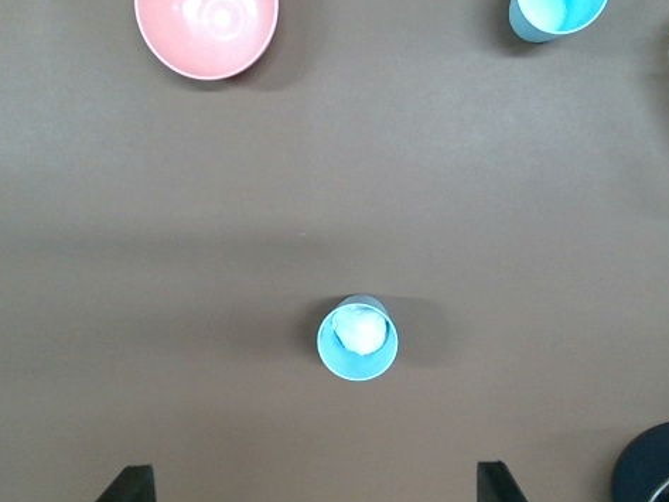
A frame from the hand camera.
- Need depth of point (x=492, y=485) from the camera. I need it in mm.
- About 129 mm from the camera.
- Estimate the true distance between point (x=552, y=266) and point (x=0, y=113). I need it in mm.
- That's roughly 613 mm.
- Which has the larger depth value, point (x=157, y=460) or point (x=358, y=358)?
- The more distant is point (x=157, y=460).
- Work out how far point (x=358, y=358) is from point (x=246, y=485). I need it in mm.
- Best guess: 227 mm.
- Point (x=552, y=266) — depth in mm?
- I'd estimate 566 mm.
